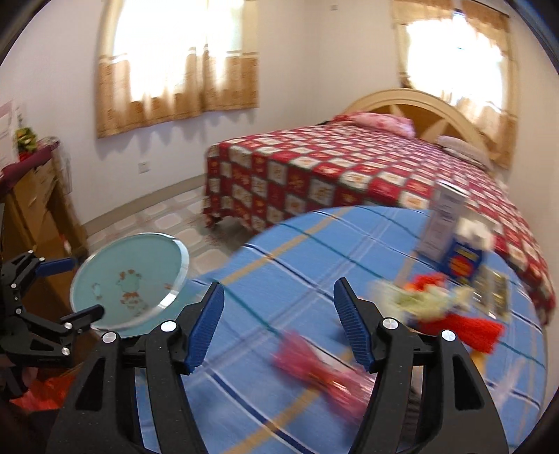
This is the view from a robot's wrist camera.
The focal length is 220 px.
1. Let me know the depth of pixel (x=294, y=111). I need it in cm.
Maybe 252.3 cm.
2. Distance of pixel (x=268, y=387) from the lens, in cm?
Around 15.5 cm.
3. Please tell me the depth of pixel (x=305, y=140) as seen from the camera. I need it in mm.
Looks like 1039 mm.
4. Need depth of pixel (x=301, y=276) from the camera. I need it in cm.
27.2 cm.
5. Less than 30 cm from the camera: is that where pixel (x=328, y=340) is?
yep
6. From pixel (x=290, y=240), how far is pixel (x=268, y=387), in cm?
approx 21.6 cm
